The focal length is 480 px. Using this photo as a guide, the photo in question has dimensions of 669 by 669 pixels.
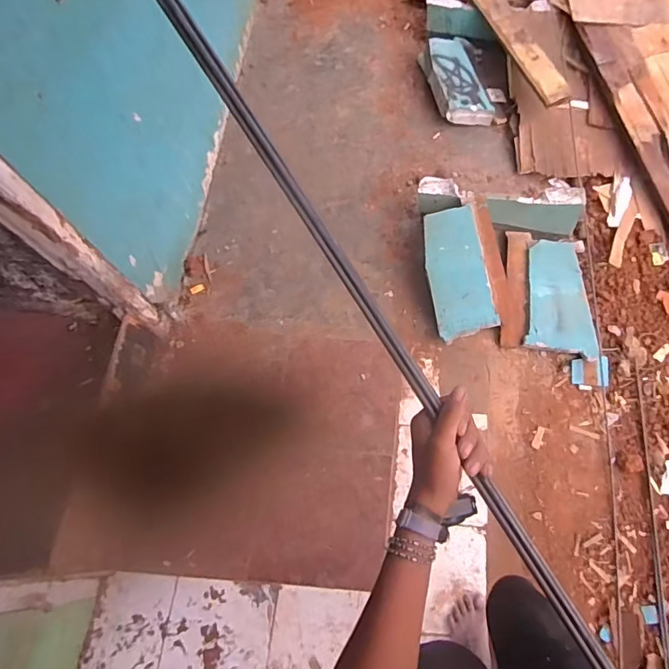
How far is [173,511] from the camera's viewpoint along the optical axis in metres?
1.498

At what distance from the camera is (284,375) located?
164.3 cm

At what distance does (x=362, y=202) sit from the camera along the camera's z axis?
6.312 feet

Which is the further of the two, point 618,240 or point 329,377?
point 618,240

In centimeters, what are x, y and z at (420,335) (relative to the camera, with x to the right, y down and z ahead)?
(31.5, 0.6, 166.7)

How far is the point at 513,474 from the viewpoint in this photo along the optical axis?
144.7 centimetres

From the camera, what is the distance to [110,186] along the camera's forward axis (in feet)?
4.926

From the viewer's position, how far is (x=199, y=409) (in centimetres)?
165.6

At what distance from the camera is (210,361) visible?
172.9 cm

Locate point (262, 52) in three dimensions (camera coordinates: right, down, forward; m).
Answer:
(-0.314, -1.315, 2.363)

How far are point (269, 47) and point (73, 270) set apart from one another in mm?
1555

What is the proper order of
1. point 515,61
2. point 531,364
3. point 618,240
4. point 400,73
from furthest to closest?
point 400,73 > point 515,61 > point 618,240 > point 531,364

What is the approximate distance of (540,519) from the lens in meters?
1.383

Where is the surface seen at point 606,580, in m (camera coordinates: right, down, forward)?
(0.805, 0.731, 1.277)

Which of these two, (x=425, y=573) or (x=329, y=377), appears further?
(x=329, y=377)

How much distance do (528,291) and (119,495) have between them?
1.502m

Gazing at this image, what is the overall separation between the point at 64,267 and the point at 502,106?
1.797 meters

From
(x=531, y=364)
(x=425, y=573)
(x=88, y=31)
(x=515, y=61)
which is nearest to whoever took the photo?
(x=425, y=573)

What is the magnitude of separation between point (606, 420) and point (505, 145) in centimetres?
125.3

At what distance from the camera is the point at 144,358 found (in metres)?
1.669

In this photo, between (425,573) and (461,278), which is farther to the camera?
(461,278)

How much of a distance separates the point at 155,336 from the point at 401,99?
1.517 meters

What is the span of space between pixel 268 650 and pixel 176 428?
0.726m
